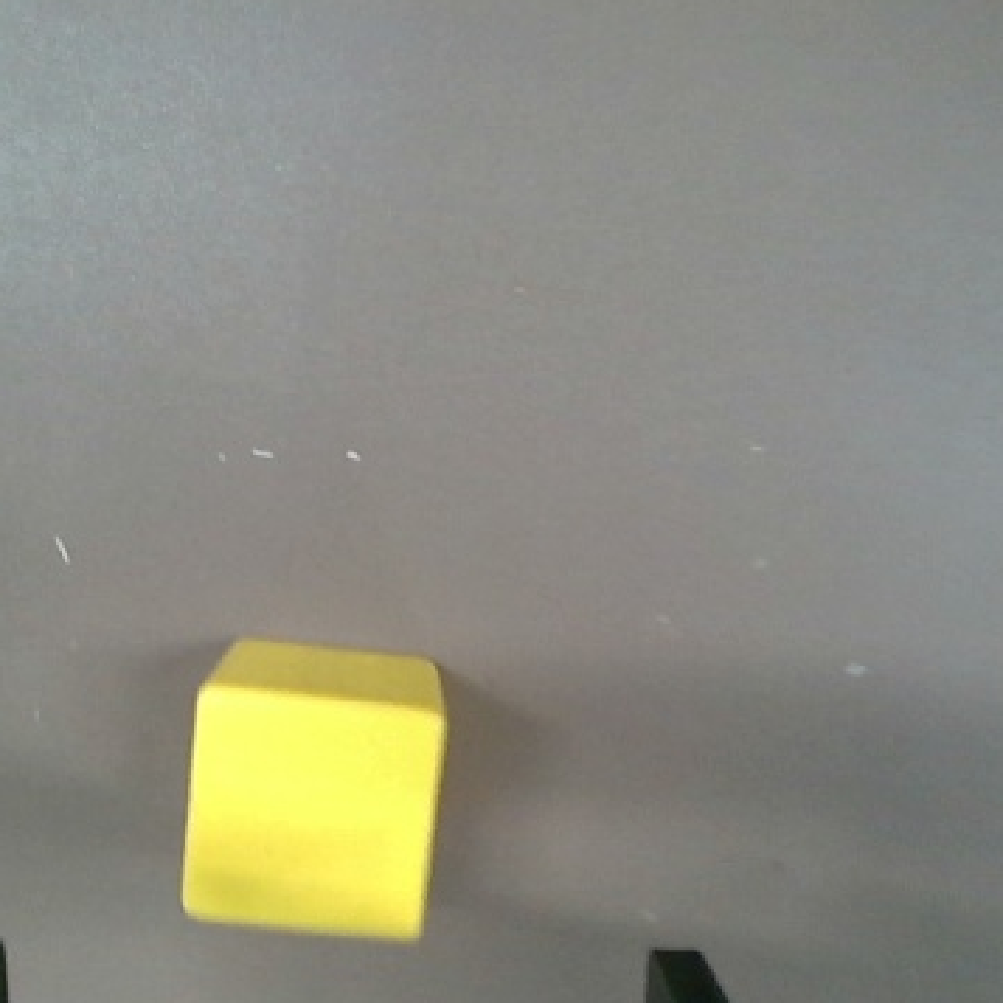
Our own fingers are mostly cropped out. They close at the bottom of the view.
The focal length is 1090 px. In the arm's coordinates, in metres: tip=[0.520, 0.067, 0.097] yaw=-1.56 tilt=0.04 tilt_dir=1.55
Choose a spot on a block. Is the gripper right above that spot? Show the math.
Block: pixel (313, 788)
Going straight down, the gripper lands at: (363, 837)
Offset right in the image ≈ -0.011 m
Offset up in the image ≈ 0.010 m
Image right, in the arm's axes = (cos(yaw), sin(yaw)) = (cos(-1.56), sin(-1.56)) = (0.011, -1.000)
Image up, in the arm's axes = (-sin(yaw), cos(yaw)) = (1.000, 0.011)
Move = offset right · image right + offset up · image up = -0.011 · (0.011, -1.000) + 0.010 · (1.000, 0.011) = (0.010, 0.011) m
New position = tip + move = (0.520, 0.067) + (0.010, 0.011) = (0.530, 0.078) m
Distance to move = √(0.010² + 0.011²) = 0.015 m
Lined up (within 0.02 m)? 0.015 < 0.02, so yes
